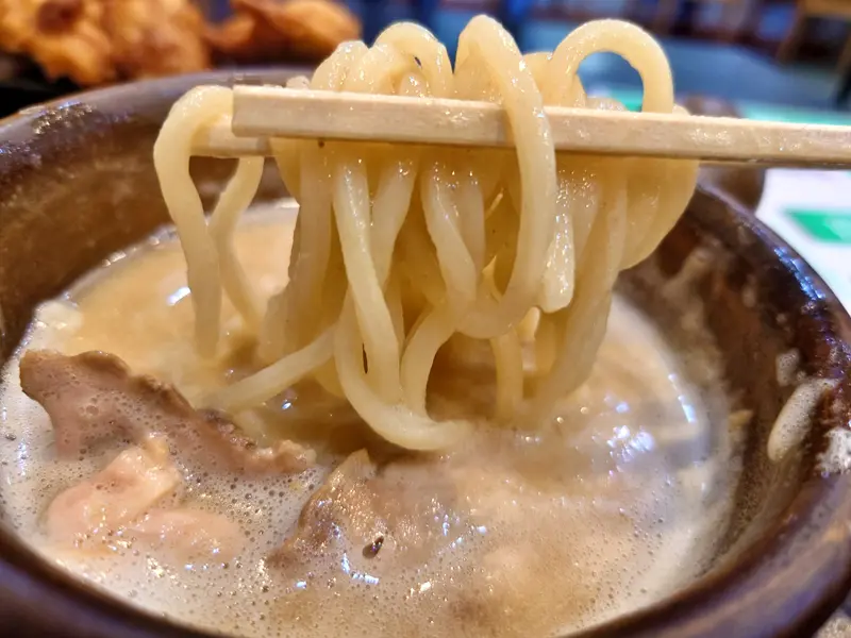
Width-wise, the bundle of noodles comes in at 69 mm.
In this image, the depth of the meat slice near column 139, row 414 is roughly 156 mm.
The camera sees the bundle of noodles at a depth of 150 mm.
